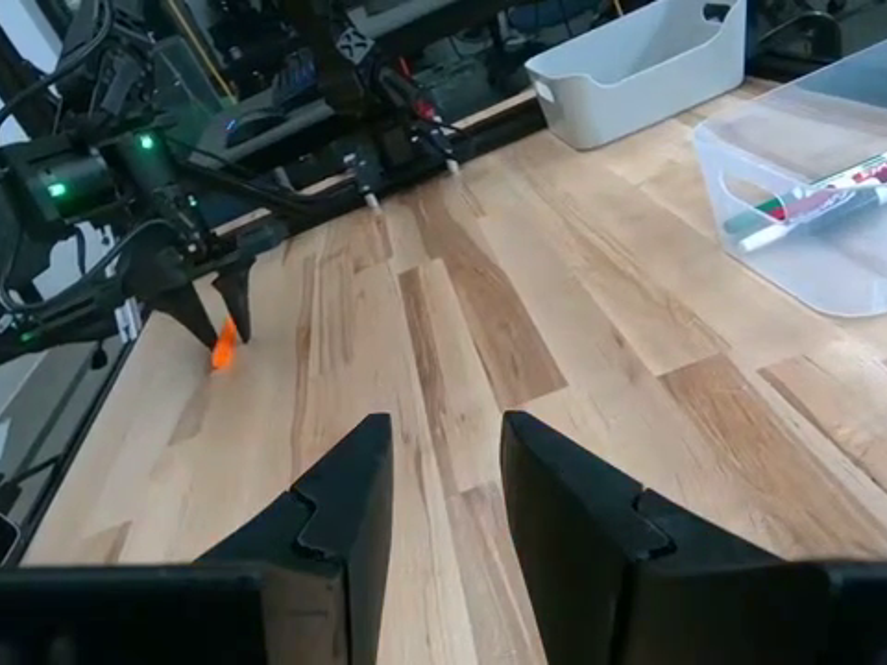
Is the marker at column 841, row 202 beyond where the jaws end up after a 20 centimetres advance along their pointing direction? yep
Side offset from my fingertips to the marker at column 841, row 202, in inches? 10.6 to the right
